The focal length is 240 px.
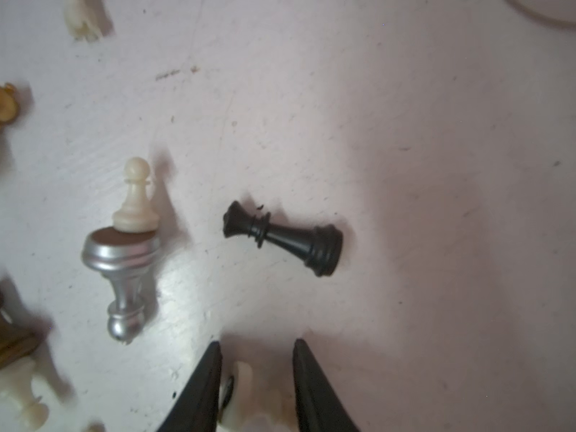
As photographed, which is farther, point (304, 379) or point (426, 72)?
point (426, 72)

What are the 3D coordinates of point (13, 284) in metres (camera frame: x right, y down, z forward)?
(-0.114, 0.027, 0.087)

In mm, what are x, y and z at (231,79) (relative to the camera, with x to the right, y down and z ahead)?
(-23, -51, 95)

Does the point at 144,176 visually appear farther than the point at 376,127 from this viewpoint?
No

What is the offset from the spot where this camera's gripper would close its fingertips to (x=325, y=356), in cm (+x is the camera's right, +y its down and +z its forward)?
(2.6, 0.3, 0.7)

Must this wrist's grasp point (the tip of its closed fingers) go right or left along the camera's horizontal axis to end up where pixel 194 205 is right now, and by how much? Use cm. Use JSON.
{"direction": "left", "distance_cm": 2.7}

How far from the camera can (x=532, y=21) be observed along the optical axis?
0.11m

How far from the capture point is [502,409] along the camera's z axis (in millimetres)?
110

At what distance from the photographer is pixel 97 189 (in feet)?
0.29

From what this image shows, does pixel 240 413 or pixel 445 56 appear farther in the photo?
pixel 445 56

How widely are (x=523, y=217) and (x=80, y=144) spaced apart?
0.595 feet

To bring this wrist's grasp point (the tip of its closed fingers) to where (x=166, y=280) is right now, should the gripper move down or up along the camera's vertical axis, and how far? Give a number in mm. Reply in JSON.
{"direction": "up", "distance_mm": 26}

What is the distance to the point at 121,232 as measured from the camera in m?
0.08

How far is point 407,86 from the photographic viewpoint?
10.4 centimetres

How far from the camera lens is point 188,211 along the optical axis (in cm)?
9.4

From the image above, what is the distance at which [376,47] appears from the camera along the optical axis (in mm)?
102

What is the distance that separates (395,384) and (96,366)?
12.4cm

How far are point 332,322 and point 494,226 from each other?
74 mm

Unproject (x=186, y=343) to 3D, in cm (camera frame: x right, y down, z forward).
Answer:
(-4.3, 4.9, 9.6)

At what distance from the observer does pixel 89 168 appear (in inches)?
3.51

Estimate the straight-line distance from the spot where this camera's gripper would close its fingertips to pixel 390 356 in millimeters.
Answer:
53

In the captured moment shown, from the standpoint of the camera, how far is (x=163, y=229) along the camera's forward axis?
0.09m

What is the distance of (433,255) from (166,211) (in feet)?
0.36

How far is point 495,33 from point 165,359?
7.16 inches

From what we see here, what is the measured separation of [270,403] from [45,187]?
4.81 inches
